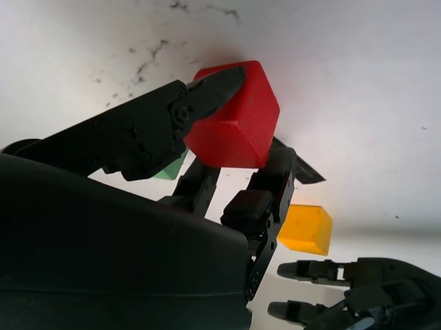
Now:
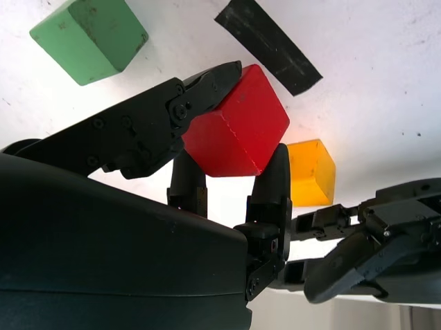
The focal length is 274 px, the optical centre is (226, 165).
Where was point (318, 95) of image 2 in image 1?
[322, 187]
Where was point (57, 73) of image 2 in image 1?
hidden
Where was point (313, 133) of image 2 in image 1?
[316, 203]
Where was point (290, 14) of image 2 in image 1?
[305, 150]
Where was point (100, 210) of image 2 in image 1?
on the gripper
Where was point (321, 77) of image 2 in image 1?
[325, 179]
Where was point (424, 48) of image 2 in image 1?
[399, 181]
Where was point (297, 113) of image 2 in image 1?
[304, 192]
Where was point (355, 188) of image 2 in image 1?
[347, 233]
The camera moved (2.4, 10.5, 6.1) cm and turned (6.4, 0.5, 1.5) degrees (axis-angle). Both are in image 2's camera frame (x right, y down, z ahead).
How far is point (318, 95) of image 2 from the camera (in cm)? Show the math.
Same point in image 1: (322, 187)
Lens distortion: small
Without the rotation = (322, 187) rotated by (-6.4, -0.5, -1.5) degrees = (322, 216)
Shift in y = 216 - 95 = 121 px
Pixels from centre = 216 - 165 = 51 px
Depth = (focal length × move down - pixels from centre × move ahead) / shift = (274 × 10.5 - 51 × 6.1) / 121 = (2877 - 311.1) / 121 = 2565.9 / 121 = 21.2 cm
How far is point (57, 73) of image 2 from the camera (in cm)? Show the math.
Same point in image 1: hidden, so can't triangulate
Estimated depth ≈ 28.3 cm
